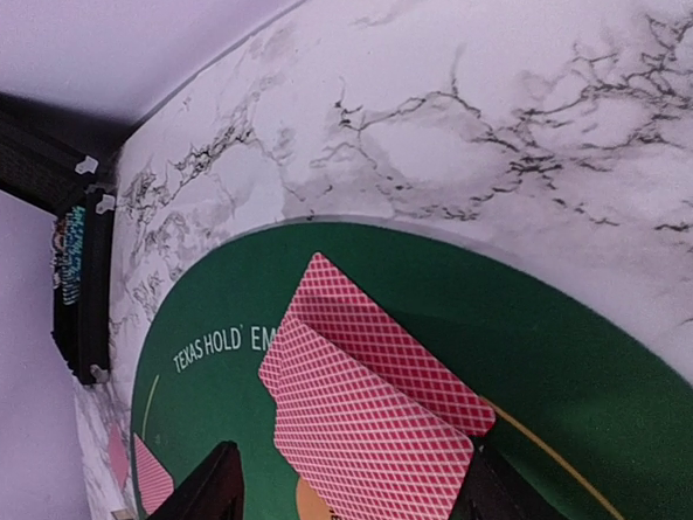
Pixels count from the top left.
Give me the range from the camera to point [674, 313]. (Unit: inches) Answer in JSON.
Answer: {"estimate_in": 2.8}
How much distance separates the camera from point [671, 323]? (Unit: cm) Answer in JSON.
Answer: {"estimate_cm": 7.2}
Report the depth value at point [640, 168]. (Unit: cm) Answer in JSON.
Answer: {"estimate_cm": 7.9}
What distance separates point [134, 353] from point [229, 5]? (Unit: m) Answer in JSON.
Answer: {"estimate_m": 0.280}
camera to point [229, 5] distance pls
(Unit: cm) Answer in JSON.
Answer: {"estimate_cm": 20.9}
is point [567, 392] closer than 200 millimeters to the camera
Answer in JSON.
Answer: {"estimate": true}
